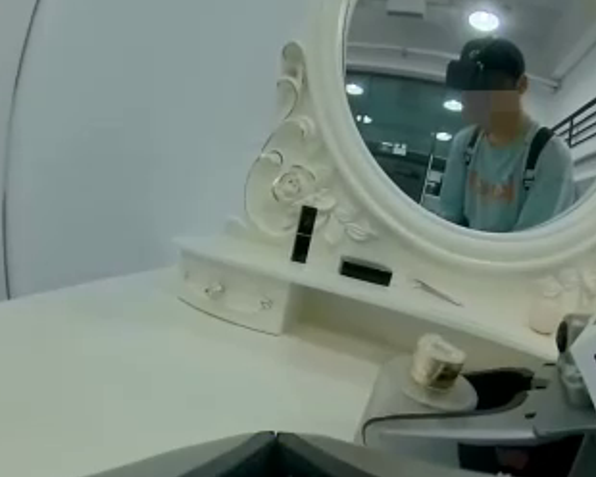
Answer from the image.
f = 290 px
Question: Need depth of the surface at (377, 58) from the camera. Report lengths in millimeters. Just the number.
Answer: 433

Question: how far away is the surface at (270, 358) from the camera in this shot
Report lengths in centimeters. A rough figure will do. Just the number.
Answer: 29

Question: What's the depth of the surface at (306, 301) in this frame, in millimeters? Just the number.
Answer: 415

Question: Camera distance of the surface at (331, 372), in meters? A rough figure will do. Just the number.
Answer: 0.29

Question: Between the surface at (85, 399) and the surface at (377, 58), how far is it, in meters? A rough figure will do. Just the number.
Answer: 0.57

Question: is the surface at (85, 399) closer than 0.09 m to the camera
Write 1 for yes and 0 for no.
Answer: 0

